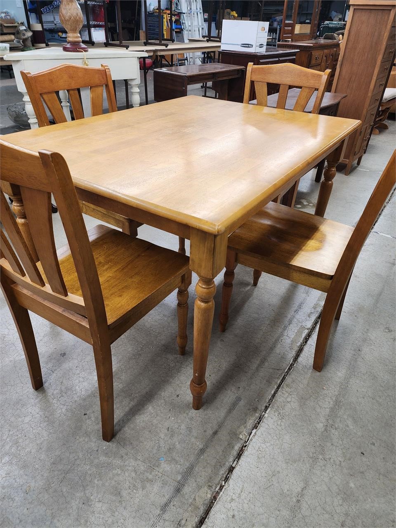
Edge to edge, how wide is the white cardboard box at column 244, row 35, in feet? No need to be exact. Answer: 1 foot.
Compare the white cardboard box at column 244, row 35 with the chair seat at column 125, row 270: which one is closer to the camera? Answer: The chair seat.
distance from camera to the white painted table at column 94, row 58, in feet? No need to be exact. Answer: 10 feet.
